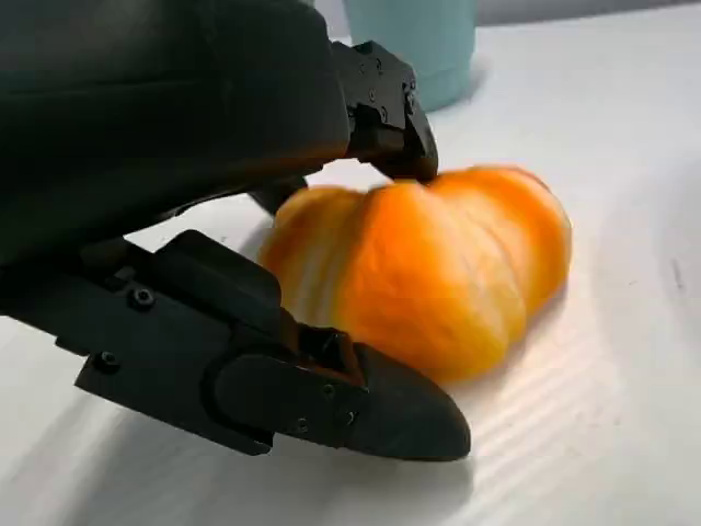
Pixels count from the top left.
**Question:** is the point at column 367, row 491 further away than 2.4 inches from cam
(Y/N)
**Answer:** Y.

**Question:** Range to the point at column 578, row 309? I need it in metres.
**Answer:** 0.137 metres.

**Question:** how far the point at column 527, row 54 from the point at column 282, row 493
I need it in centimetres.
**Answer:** 29.4 centimetres.

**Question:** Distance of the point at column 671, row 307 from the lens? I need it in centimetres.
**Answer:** 13.1 centimetres.

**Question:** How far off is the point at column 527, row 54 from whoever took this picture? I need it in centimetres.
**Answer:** 28.3 centimetres.

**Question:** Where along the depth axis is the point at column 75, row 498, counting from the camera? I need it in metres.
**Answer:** 0.132 metres.

